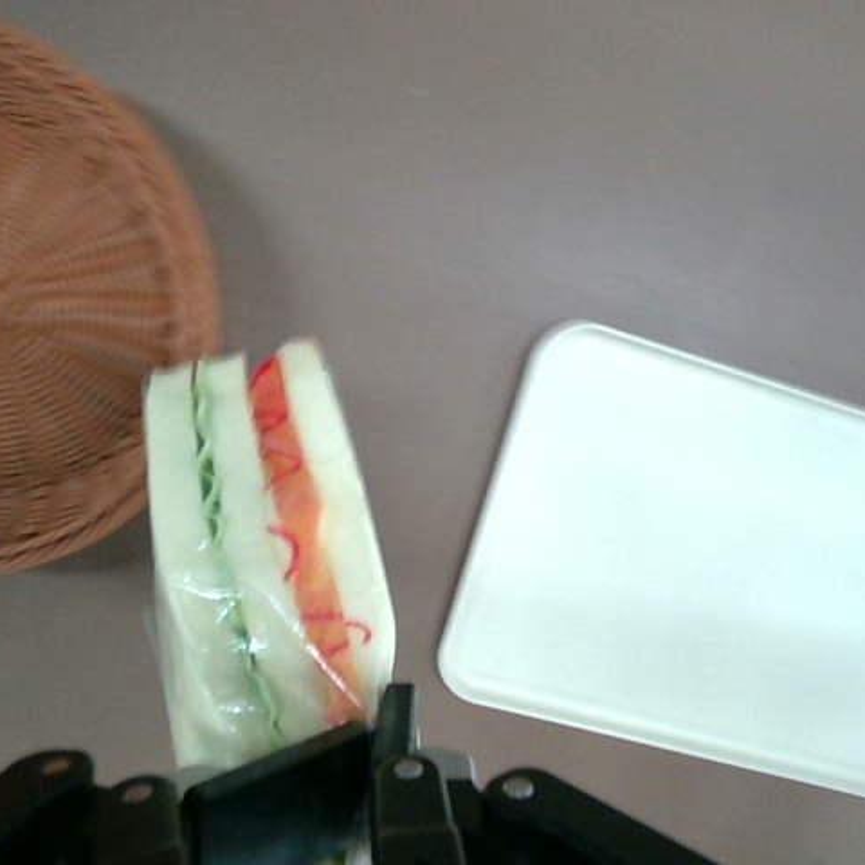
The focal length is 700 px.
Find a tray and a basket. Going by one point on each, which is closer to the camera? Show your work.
Tray: pixel (743, 559), depth ~ 47.3 cm
Basket: pixel (4, 291), depth ~ 40.2 cm
Compare the depths: 40.2 < 47.3
Closer to the camera: basket
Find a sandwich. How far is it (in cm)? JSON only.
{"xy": [267, 541], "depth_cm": 14.8}
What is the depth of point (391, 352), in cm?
43.8
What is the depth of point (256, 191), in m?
0.41
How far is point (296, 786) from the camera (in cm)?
11.0
